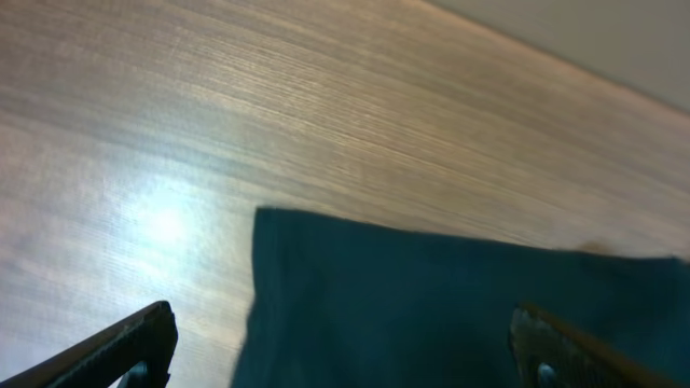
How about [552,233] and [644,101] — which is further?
[644,101]

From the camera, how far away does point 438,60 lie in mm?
355

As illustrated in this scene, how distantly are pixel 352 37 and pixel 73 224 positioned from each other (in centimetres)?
29.1

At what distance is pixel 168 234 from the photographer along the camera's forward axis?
0.273m

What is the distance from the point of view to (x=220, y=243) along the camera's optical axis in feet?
0.912

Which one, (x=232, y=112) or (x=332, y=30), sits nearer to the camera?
(x=232, y=112)

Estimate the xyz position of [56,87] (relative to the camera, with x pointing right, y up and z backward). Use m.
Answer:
(-0.241, 0.089, -0.288)

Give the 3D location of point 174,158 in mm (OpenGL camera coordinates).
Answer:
(-142, 30, -289)

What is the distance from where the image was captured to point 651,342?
317 mm

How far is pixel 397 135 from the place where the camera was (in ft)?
1.072

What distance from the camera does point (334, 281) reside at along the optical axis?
0.935ft

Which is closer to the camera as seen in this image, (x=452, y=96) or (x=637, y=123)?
(x=452, y=96)

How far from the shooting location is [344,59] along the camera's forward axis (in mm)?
338

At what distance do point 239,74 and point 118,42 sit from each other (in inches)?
4.29

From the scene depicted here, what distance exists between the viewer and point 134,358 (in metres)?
0.078

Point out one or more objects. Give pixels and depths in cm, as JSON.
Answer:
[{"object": "clothes", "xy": [453, 313], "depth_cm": 29.4}, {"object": "pale wall", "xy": [604, 31], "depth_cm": 33.5}]

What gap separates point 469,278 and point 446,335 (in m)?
0.052

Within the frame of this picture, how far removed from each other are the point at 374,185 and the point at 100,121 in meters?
0.236
